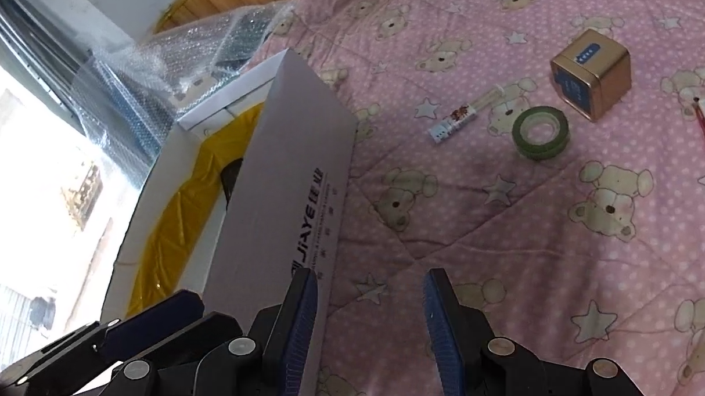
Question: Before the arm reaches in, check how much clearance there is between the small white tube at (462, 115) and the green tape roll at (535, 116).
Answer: 4 cm

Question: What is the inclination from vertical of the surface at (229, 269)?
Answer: 1°

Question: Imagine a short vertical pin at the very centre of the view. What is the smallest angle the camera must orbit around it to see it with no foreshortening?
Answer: 42°

